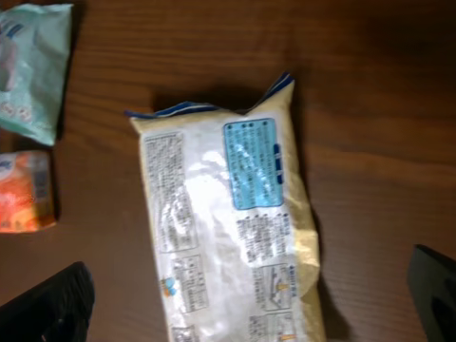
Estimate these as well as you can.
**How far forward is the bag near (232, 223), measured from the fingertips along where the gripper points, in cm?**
10.5 cm

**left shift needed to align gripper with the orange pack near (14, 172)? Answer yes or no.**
yes

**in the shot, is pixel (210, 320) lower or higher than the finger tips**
lower

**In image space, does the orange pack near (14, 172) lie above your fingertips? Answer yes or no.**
yes

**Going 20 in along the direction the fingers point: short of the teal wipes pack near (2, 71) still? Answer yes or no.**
no

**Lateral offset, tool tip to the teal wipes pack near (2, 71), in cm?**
20.5 cm to the left

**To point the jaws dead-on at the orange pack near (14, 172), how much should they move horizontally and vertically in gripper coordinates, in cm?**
20.3 cm to the left, then 4.4 cm down

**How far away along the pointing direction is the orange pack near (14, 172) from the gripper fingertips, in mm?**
173 mm

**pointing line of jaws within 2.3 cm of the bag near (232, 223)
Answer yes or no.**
no

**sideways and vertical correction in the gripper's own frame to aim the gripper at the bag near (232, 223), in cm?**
0.7 cm to the left, then 5.0 cm down

